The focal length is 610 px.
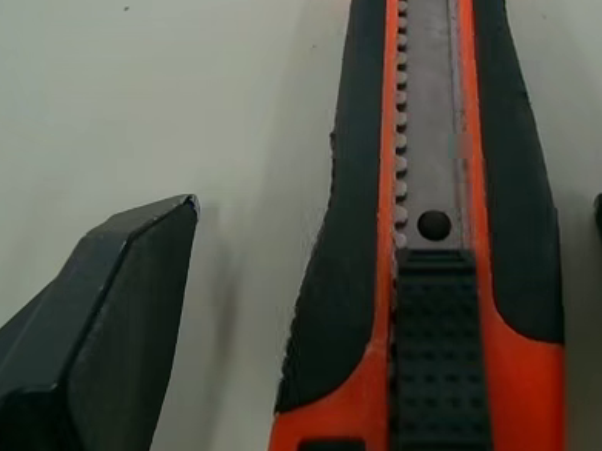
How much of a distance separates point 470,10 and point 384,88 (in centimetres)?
2.1

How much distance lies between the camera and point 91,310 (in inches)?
2.66

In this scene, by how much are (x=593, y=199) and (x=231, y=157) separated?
65mm

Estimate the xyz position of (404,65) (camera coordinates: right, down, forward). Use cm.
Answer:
(1.7, -2.7, 9.9)

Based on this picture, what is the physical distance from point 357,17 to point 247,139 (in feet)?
0.101

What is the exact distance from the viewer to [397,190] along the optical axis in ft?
0.283

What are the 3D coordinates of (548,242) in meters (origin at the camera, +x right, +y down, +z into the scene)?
(0.033, 0.002, 0.077)

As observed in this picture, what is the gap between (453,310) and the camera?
0.074 m

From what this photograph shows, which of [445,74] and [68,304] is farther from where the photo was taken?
[445,74]

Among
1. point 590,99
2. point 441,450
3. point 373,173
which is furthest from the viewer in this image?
point 590,99

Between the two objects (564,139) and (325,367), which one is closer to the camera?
(325,367)

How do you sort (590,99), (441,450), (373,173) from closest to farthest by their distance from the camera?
(441,450)
(373,173)
(590,99)

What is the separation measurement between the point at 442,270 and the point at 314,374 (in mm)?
21

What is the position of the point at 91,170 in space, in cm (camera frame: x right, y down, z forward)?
(-4.0, -1.1, 11.8)

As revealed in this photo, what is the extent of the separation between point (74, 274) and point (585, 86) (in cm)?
9.4

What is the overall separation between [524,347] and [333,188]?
0.113ft

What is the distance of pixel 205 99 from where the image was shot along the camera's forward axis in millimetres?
121

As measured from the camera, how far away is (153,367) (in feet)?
0.272

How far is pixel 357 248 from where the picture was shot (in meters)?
0.081

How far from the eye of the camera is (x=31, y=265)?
0.110 meters

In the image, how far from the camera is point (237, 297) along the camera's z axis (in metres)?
0.102

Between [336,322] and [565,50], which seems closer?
[336,322]

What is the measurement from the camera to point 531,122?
8.7 cm
